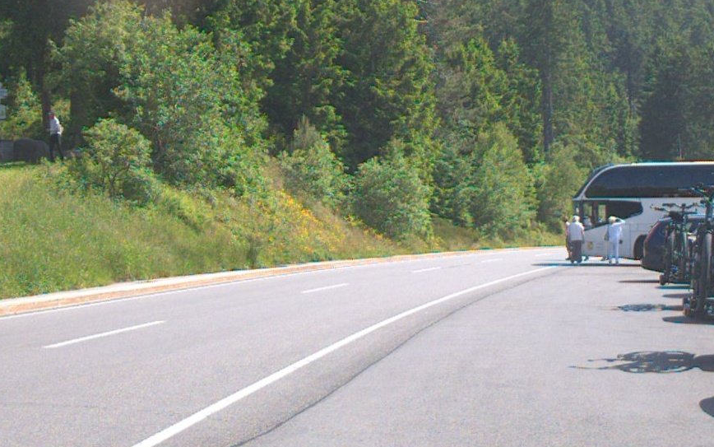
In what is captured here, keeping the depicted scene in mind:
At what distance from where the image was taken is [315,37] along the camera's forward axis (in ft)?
237

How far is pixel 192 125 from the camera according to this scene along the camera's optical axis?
148 feet

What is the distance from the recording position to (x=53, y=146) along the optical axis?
49.3 metres

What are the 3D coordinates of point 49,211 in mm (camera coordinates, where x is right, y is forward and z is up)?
(-7954, 34271, 291)

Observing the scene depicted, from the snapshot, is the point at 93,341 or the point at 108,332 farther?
the point at 108,332

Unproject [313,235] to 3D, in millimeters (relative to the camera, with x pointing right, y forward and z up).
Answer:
(-1781, 54827, -435)

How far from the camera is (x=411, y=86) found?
243 feet

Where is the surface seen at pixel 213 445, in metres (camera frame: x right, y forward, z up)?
(-0.94, 8.69, -1.38)

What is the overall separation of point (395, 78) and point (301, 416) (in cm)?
6600

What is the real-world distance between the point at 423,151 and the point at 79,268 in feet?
141

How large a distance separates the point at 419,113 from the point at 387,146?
3233mm

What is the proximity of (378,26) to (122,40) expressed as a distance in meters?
30.2

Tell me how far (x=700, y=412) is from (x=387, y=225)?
5809cm

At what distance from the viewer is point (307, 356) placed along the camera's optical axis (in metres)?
14.0

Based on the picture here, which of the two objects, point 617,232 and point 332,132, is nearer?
point 617,232

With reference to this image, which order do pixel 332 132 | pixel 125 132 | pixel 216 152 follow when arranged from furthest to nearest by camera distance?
pixel 332 132, pixel 216 152, pixel 125 132

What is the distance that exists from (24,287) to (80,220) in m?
6.73

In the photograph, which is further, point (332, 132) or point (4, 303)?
point (332, 132)

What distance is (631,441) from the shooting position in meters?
8.75

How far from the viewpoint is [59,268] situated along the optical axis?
31.2 m

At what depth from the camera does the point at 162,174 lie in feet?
155

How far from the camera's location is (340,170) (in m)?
67.8

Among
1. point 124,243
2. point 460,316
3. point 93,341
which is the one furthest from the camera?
point 124,243
